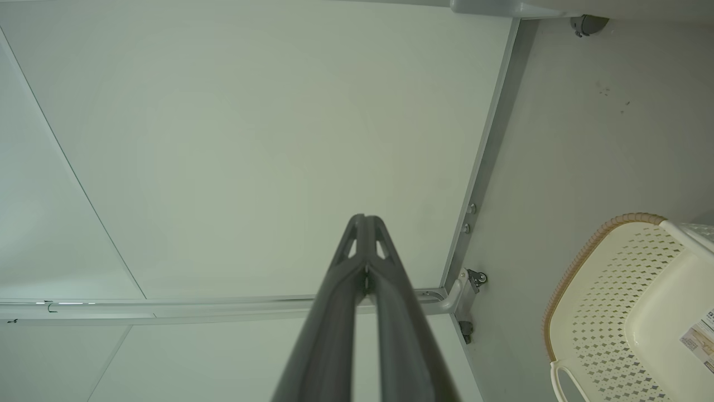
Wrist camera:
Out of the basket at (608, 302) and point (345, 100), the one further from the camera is point (345, 100).
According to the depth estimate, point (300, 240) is 92.7 cm from the camera.
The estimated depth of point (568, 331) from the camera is 43.0 cm.
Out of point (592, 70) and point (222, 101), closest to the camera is point (592, 70).
